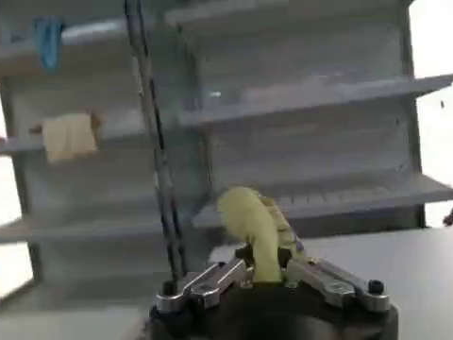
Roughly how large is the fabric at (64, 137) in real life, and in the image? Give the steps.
Real size ≈ 18.5 cm
Edge pixels: (43, 142), (92, 131)
Apparent size = √((92 - 43)² + (142 - 131)²) = 50 px
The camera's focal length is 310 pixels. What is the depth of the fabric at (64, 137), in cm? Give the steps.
Depth = focal length × real size / apparent size = 310 × 18.5 / 50 = 114.7 cm
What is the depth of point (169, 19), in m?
1.05
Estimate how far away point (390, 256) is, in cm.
51.8
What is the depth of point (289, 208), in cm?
108.5
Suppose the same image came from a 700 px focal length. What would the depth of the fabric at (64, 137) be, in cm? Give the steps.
Depth = focal length × real size / apparent size = 700 × 18.5 / 50 = 259.0 cm
